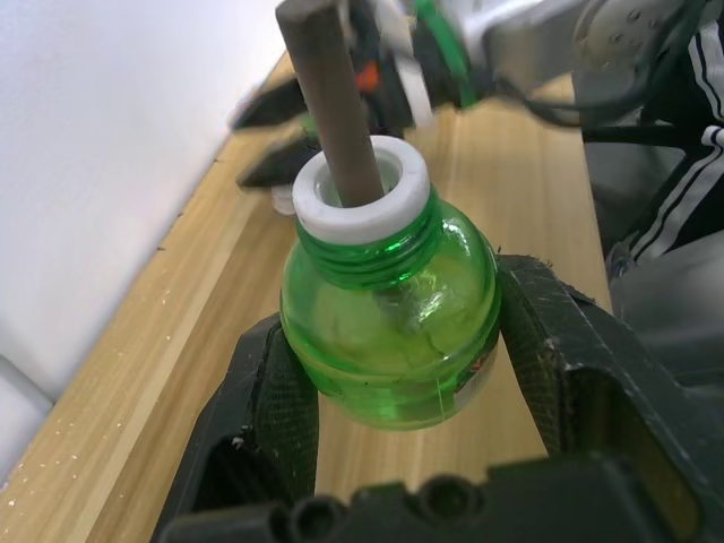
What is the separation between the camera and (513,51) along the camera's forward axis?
23.5 centimetres

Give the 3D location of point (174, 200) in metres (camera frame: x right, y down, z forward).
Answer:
(-0.156, -0.058, 0.371)

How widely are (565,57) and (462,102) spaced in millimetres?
59

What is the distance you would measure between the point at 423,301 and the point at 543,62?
0.720 feet

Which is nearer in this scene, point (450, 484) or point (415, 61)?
point (450, 484)

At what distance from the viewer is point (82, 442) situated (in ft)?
0.760

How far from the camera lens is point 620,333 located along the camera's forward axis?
6.7cm

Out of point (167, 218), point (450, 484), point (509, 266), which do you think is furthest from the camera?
point (167, 218)

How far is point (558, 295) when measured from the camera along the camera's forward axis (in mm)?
76

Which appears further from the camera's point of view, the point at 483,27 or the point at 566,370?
the point at 483,27

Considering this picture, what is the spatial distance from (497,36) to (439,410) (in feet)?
0.708

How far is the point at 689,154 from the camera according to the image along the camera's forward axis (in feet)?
2.865

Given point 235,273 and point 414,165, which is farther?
point 235,273

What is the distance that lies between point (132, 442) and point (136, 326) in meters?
0.071

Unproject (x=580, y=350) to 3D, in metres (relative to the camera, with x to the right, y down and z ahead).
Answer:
(0.031, 0.011, 0.064)

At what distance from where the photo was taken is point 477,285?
80 mm

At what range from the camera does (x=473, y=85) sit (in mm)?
244

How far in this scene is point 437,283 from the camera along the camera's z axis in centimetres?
7.6

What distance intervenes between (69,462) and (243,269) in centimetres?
14.5

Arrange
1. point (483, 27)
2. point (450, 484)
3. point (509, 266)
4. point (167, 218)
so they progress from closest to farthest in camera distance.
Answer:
point (450, 484), point (509, 266), point (483, 27), point (167, 218)

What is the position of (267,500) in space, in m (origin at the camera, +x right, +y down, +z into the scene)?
(-0.015, 0.035, 0.069)

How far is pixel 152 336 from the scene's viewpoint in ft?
0.888

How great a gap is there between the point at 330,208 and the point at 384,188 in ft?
0.041
